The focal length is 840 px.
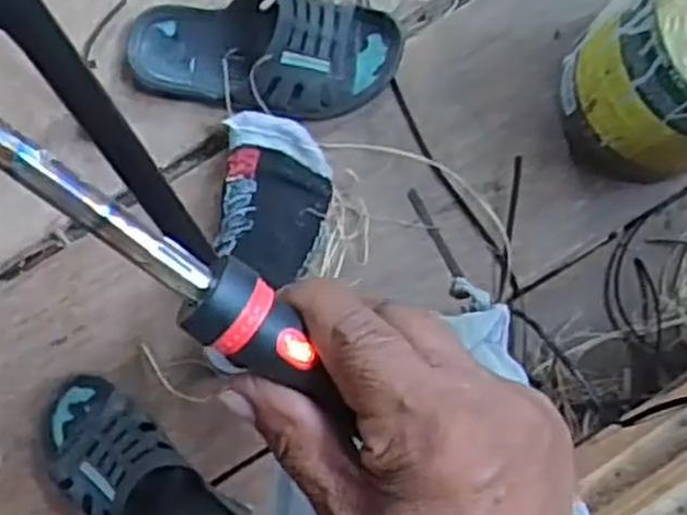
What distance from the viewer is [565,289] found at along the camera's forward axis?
796mm

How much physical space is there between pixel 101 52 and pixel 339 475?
0.646m

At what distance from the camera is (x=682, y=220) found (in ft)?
2.628

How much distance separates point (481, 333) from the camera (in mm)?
361

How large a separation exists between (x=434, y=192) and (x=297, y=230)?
13.8 cm

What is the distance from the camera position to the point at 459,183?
2.558 feet

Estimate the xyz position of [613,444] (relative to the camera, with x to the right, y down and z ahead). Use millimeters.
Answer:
(199, 140, 623)

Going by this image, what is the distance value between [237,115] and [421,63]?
185mm

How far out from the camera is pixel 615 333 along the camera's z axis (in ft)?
2.593

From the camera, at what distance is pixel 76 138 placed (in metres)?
0.762

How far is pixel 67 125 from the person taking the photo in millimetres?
765

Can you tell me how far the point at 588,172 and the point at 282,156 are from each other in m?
0.279

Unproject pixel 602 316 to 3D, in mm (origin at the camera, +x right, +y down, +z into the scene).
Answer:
(241, 57, 795)

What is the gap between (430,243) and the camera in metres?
0.776

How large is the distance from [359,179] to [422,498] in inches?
22.84

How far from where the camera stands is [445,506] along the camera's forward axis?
208 mm

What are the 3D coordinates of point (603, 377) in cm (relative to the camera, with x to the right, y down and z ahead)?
(24.3, 11.4, 79.3)
